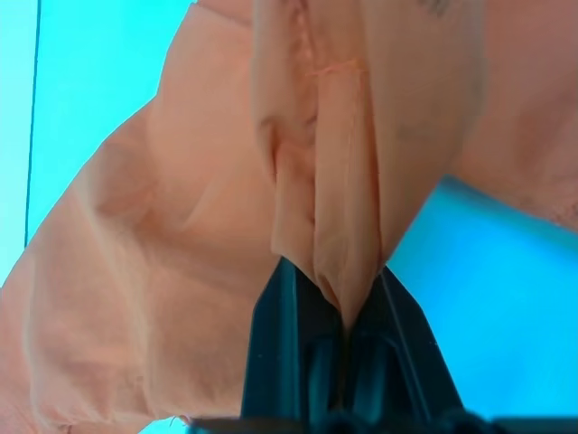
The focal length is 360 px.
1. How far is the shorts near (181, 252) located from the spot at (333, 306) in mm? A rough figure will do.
~69 millimeters
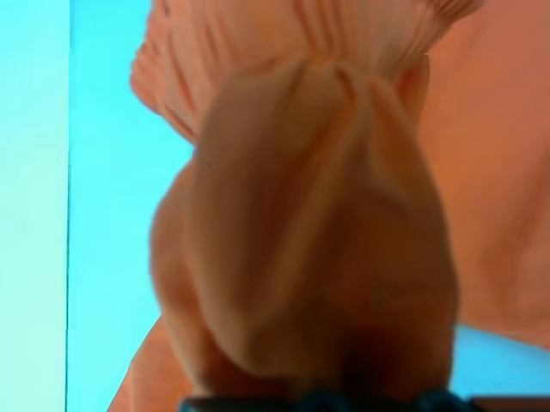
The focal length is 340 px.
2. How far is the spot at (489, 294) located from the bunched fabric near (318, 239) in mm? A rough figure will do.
~104 millimeters
